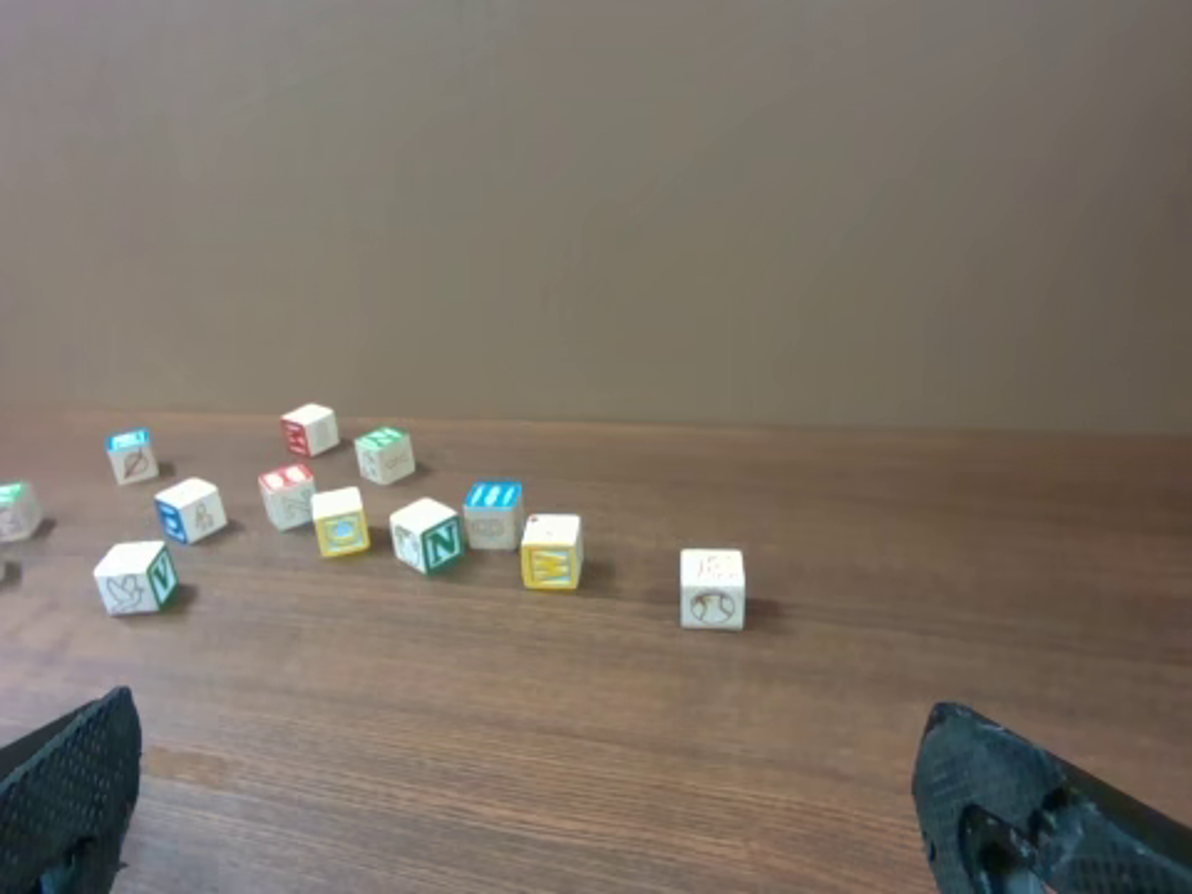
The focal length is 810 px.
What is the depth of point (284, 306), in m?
0.684
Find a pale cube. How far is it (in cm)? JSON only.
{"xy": [711, 567], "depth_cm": 39.8}
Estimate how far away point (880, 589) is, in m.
0.420
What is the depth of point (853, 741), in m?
0.329
